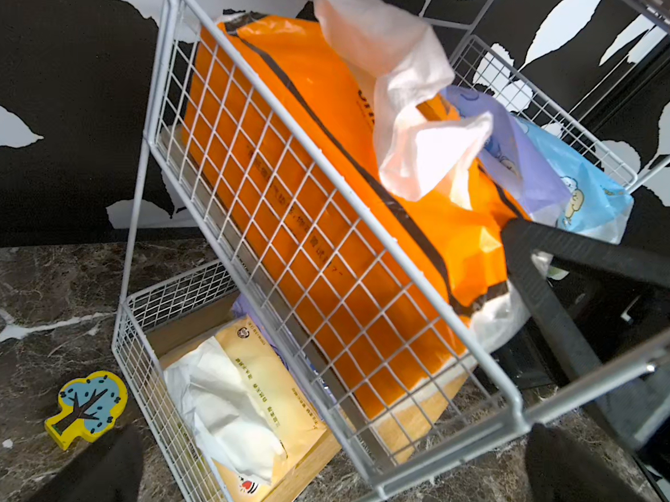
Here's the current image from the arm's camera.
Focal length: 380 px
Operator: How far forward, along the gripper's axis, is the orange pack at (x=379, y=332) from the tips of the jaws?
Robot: Roughly 6 cm ahead of the tips.
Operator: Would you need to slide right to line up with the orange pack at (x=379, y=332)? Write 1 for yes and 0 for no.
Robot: 1
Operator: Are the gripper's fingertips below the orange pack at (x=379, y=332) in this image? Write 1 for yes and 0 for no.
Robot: 1.
